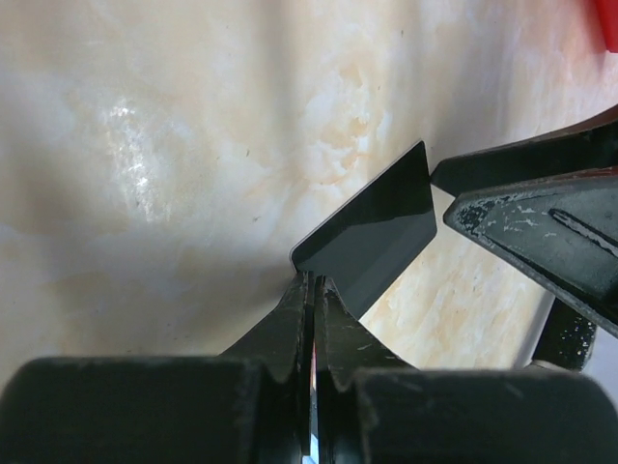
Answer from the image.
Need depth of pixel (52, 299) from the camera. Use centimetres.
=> Roughly 9.6cm.
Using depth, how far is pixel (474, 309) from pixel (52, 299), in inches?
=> Roughly 9.8in.
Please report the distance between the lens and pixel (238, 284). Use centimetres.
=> Roughly 13.2cm.
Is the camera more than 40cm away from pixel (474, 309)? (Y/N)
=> N.
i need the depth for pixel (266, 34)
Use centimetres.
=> Roughly 11.8cm.
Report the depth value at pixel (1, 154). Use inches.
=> Roughly 3.3in.
